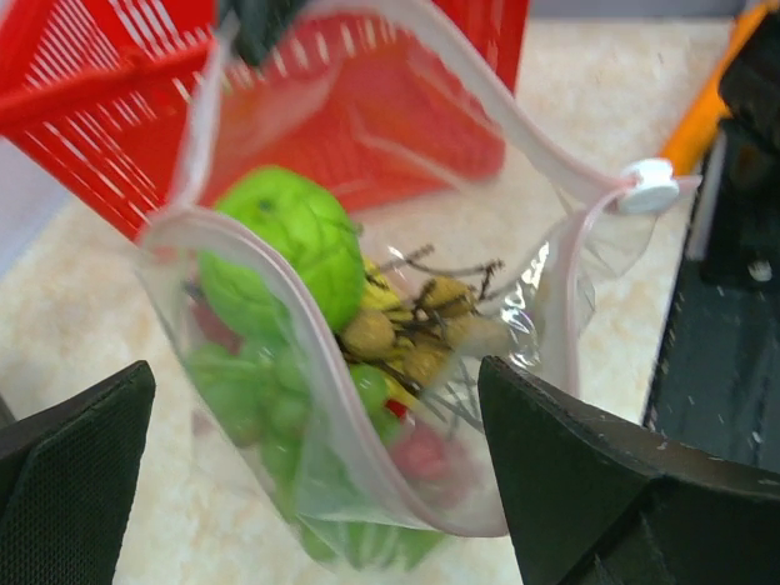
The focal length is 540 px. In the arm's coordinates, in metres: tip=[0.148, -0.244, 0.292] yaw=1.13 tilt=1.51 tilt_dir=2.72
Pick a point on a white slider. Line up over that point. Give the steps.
White slider: pixel (646, 185)
Spot straight below the gripper: (442, 564)
Gap right in the image ≈ 0.097 m
Gap up in the image ≈ 0.043 m
Image right, in the arm's axes = (cos(yaw), sin(yaw)) = (cos(1.13), sin(1.13)) = (0.427, 0.904)
Image up, in the arm's axes = (-sin(yaw), cos(yaw)) = (-0.904, 0.427)
Move = gap right × image right + gap up × image up = 0.097 × (0.427, 0.904) + 0.043 × (-0.904, 0.427) = (0.003, 0.106) m
New position = tip + move = (0.148, -0.244) + (0.003, 0.106) = (0.151, -0.138) m
Distance to move = √(0.003² + 0.106²) = 0.106 m
Lined up before the move (within 0.02 m)? 0.106 ≥ 0.02, so no
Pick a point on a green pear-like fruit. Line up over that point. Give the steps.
Green pear-like fruit: pixel (299, 231)
Spot straight below the gripper: (442, 564)
Gap right in the image ≈ -0.009 m
Gap up in the image ≈ 0.059 m
Image right, in the arm's axes = (cos(yaw), sin(yaw)) = (cos(1.13), sin(1.13)) = (0.427, 0.904)
Image up, in the arm's axes = (-sin(yaw), cos(yaw)) = (-0.904, 0.427)
Move = gap right × image right + gap up × image up = -0.009 × (0.427, 0.904) + 0.059 × (-0.904, 0.427) = (-0.057, 0.017) m
New position = tip + move = (0.148, -0.244) + (-0.057, 0.017) = (0.091, -0.227) m
Distance to move = √((-0.057)² + 0.017²) = 0.059 m
Lined up before the move (within 0.02 m)? 0.059 ≥ 0.02, so no
